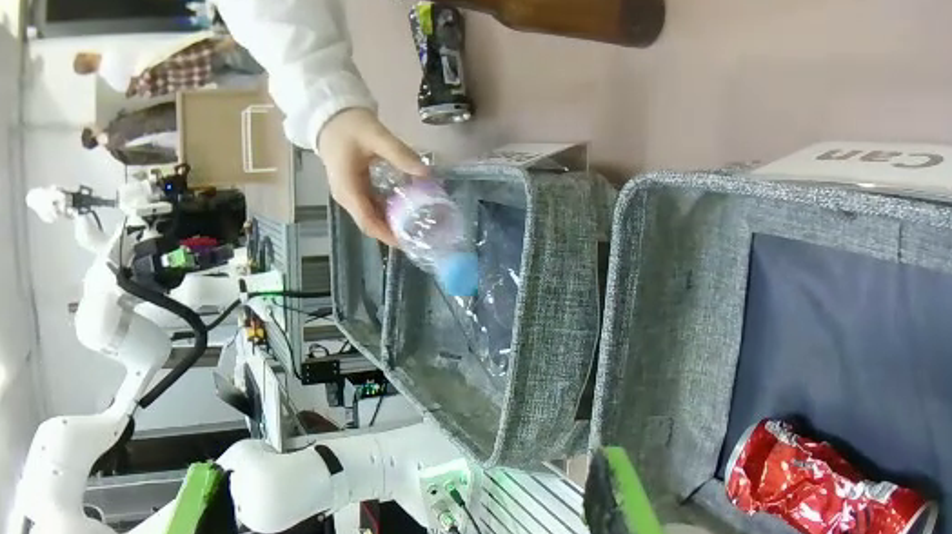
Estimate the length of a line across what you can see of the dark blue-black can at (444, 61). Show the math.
Real span ≈ 4.6 cm
Edge pixels: (421, 64), (464, 60)
Span in the image = √((464 − 421)² + (64 − 60)²) = 43 px
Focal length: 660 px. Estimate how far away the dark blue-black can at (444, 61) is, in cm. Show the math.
Depth = focal length × real span / span in the image = 660 × 4.6 / 43 = 70.6 cm
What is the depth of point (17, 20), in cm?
435.8
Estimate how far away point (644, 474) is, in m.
0.41
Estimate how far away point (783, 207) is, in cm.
31.7
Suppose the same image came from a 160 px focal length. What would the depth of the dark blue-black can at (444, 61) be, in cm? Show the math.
Depth = focal length × real span / span in the image = 160 × 4.6 / 43 = 17.1 cm
